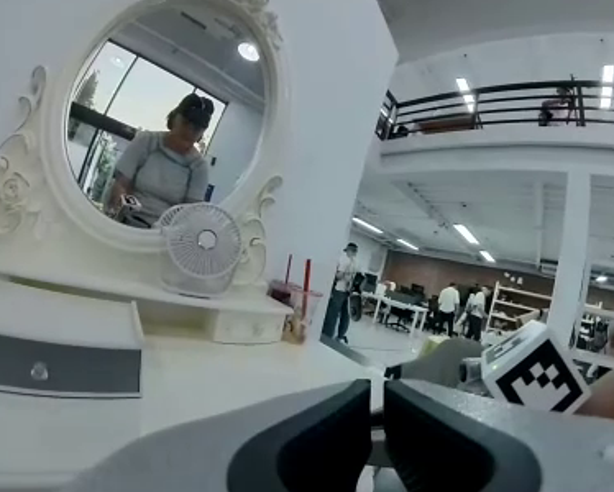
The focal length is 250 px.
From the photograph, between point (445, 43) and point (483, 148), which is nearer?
point (483, 148)

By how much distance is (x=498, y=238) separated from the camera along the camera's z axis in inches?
137.59

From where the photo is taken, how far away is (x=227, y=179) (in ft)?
2.08

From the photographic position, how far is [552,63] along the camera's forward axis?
218.5 cm

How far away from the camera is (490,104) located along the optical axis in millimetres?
2459

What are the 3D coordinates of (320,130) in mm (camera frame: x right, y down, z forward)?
(32, -368, 761)

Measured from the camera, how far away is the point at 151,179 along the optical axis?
0.55 m

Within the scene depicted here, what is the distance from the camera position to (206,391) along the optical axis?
33.7 cm

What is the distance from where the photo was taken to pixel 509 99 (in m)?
2.22

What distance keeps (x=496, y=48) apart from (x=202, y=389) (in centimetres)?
528.3

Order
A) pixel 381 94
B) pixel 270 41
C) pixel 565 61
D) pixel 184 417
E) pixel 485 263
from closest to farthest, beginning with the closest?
pixel 184 417
pixel 270 41
pixel 381 94
pixel 565 61
pixel 485 263

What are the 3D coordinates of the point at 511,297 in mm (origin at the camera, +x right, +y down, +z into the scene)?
(3825, 981, 3593)

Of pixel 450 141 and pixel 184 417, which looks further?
pixel 450 141

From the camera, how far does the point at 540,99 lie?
6.336 feet

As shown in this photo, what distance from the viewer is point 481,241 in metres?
3.81

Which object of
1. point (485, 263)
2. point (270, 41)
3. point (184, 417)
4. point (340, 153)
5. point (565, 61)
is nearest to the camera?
point (184, 417)

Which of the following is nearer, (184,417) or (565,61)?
(184,417)

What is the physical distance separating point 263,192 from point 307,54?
1.469ft

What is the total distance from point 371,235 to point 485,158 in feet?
8.61

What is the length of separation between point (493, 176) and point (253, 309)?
2891 millimetres

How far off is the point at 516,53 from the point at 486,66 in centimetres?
57.0

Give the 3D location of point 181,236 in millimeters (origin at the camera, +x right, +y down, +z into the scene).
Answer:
(-242, -18, 479)

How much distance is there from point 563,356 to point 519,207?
382.5cm
